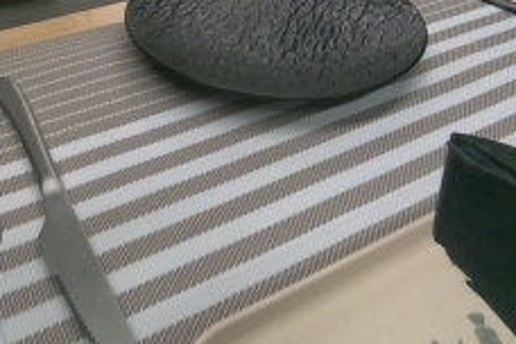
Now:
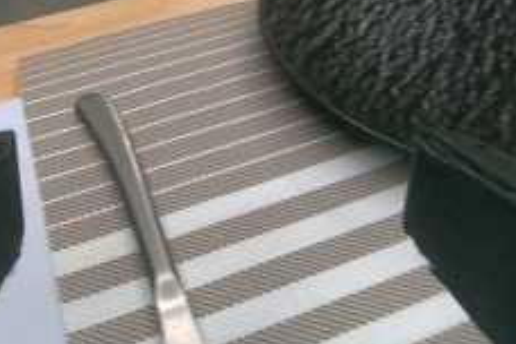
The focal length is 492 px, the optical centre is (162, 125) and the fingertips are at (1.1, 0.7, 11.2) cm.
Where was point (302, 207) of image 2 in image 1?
[153, 136]
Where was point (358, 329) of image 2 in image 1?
[187, 199]
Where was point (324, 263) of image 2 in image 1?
[166, 165]
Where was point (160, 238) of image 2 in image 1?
[49, 161]
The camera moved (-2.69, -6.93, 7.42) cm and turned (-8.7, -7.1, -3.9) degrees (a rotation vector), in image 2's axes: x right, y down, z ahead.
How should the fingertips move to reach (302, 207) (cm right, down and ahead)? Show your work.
In image 1: (153, 136)
Lens distortion: small
Without the rotation = (153, 136) rotated by (8.7, 7.1, 3.9) degrees = (216, 62)
Parallax in y = 62 - 207 = -145 px
Pixels from centre = 62 - 125 = -63 px
Depth = (focal length * move down - pixels from centre * move ahead) / parallax = (492 * (-6.93) - (-63) * 7.42) / (-145) = (-3409.56 - (-467.46)) / (-145) = -2942.1 / (-145) = 20.3 cm
Right of the camera = (x - centre x) * depth / focal length = (302 - 162) * 20.3 / 492 = 5.8 cm
Down from the camera = (y - centre y) * depth / focal length = (207 - 125) * 20.3 / 492 = 3.4 cm
From the fingertips = (right, down, depth) - fingertips = (5.8, 3.4, 20.3) - (1.1, 0.7, 11.2) = (4.7, 2.7, 9.1) cm
Between the fingers? no
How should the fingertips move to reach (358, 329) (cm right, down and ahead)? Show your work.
In image 1: (187, 199)
Lens distortion: small
Without the rotation = (187, 199) rotated by (8.7, 7.1, 3.9) degrees = (246, 128)
Parallax in y = 128 - 329 = -201 px
Pixels from centre = 128 - 125 = 3 px
Depth = (focal length * move down - pixels from centre * move ahead) / parallax = (492 * (-6.93) - 3 * 7.42) / (-201) = (-3409.56 - 22.26) / (-201) = -3431.82 / (-201) = 17.1 cm
Right of the camera = (x - centre x) * depth / focal length = (358 - 162) * 17.1 / 492 = 6.8 cm
Down from the camera = (y - centre y) * depth / focal length = (329 - 125) * 17.1 / 492 = 7.1 cm
From the fingertips = (right, down, depth) - fingertips = (6.8, 7.1, 17.1) - (1.1, 0.7, 11.2) = (5.7, 6.4, 5.9) cm
Between the fingers? no
